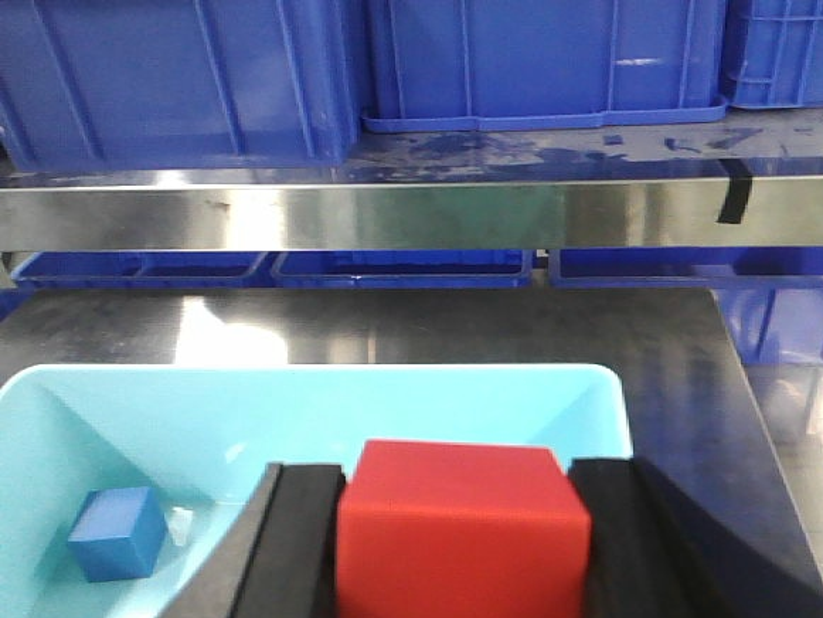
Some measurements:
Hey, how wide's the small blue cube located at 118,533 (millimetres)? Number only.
52
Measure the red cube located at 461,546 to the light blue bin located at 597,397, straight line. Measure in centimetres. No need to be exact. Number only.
28
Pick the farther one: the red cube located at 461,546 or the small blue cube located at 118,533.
small blue cube
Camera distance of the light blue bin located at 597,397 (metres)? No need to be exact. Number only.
0.36
